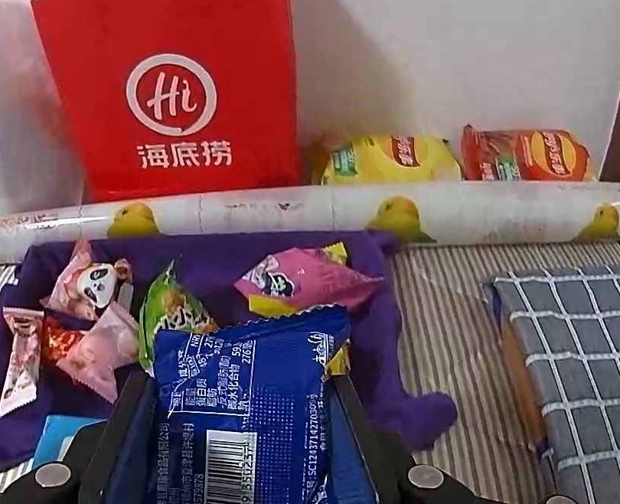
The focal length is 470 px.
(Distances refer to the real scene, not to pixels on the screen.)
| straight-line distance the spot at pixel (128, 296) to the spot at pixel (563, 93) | 580 mm |
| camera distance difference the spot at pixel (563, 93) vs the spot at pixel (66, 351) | 202 mm |
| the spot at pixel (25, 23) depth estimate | 430 mm |
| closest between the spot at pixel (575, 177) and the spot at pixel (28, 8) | the spot at pixel (28, 8) |
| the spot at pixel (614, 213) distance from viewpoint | 440 mm |
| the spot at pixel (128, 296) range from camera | 383 mm |
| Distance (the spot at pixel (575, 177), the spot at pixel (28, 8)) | 677 mm |
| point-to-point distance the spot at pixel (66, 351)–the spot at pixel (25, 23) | 388 mm |
